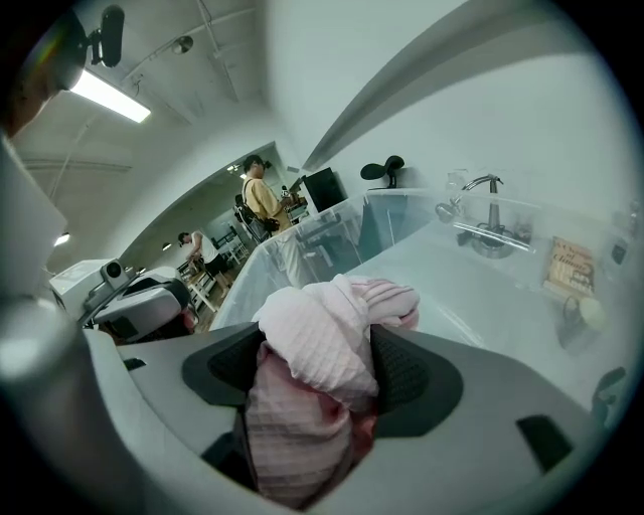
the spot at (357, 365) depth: 0.064 meters
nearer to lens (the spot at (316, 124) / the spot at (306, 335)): The spot at (306, 335)
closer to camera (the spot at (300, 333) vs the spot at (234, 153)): The spot at (300, 333)
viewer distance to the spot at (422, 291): 0.405 meters
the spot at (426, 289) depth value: 0.404 meters
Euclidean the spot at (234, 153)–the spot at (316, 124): 1.879 meters
